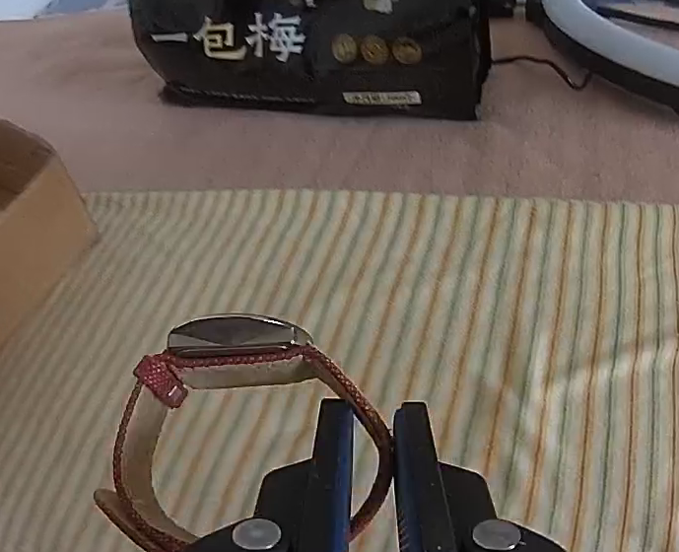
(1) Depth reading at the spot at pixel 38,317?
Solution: ~12.0 in
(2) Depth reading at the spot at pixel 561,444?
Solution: ~8.5 in
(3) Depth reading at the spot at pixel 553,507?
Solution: ~7.9 in
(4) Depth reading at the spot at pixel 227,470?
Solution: ~9.2 in
